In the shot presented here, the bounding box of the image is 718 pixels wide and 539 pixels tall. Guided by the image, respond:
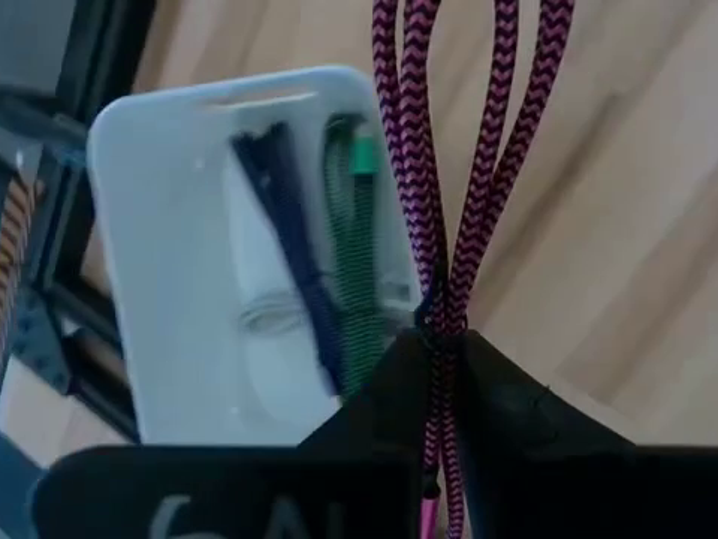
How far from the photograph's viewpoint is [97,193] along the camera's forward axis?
0.716 ft

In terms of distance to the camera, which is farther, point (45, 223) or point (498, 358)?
point (45, 223)

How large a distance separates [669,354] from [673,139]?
0.10m

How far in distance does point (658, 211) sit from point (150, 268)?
0.24 metres

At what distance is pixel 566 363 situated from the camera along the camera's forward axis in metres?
0.23

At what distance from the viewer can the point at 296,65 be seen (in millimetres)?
258

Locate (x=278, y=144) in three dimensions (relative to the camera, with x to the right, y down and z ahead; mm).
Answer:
(-41, -65, 256)

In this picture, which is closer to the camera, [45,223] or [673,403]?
[673,403]

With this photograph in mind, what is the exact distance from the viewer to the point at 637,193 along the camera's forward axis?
206mm

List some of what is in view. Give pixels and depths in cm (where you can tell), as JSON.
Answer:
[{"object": "magenta braided cable", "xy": [482, 181]}, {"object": "green cable", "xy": [355, 255]}, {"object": "tray", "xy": [174, 196], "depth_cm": 25.2}]

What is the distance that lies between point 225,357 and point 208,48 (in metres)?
0.17

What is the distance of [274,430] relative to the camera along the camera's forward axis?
30.1 centimetres

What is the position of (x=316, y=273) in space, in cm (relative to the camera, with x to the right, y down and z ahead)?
(-2.1, 0.2, 25.2)

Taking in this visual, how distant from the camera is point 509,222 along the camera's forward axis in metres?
0.23

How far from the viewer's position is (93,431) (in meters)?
0.38

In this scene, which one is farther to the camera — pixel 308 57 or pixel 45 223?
pixel 45 223

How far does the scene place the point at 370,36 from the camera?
0.24m

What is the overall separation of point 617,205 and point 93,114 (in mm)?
291
